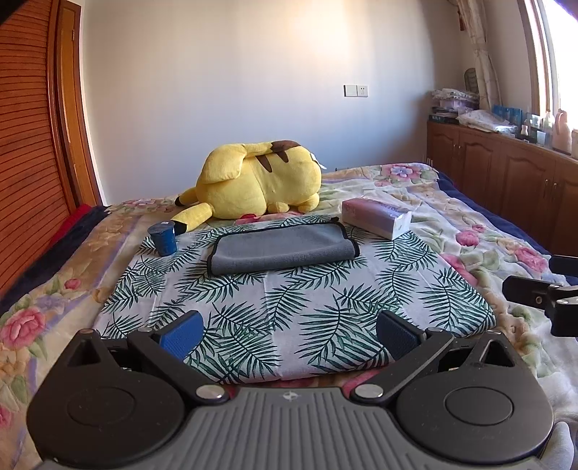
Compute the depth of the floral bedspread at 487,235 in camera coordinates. 59.1 centimetres.
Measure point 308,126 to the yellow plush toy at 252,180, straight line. 110.8 centimetres.
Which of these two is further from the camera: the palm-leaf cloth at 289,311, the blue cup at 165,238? The blue cup.
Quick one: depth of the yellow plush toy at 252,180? 75.2 centimetres.
